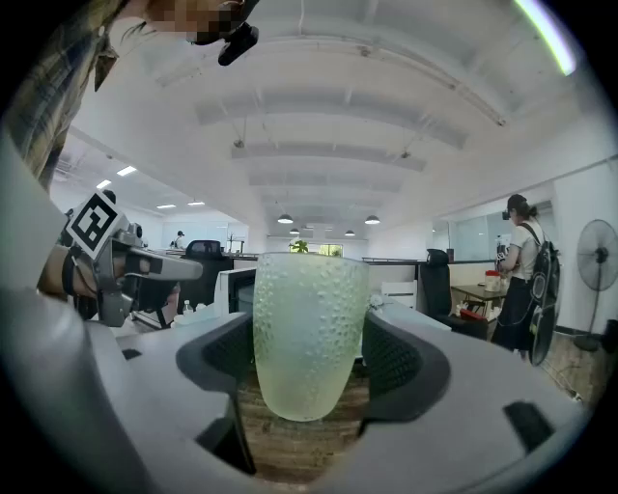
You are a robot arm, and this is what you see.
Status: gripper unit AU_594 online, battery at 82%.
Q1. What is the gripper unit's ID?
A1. AU_594

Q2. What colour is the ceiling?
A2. White

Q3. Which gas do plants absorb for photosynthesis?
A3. Carbon dioxide

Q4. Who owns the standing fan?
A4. The photo can't show who owns the fan.

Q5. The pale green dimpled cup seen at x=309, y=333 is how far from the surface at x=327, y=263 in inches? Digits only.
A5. 1.4

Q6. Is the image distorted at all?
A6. Yes, by a fisheye lens

